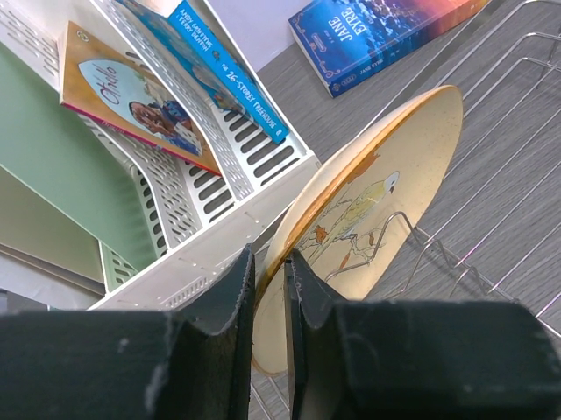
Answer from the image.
> Find the depth of the spot at pixel column 500, row 54.
358 mm.
> Need depth of the spot at pixel column 36, row 15 from the camera.
349 mm.
> What distance is there between the spot at pixel column 88, row 89 and the spot at pixel column 36, row 15?
106 mm.
> Range to the spot at pixel column 88, row 89?
330 mm.
> Give me the depth of the spot at pixel column 24, row 70.
315 mm.
> the spot at pixel column 178, row 148 vs the spot at pixel column 453, row 258, which is further away
The spot at pixel column 178, row 148.
> Let me know the depth of the spot at pixel column 458, row 55.
379 mm.
> How far apart, point to point, are the spot at pixel column 500, row 54 and the spot at pixel column 24, row 70?
471 mm.
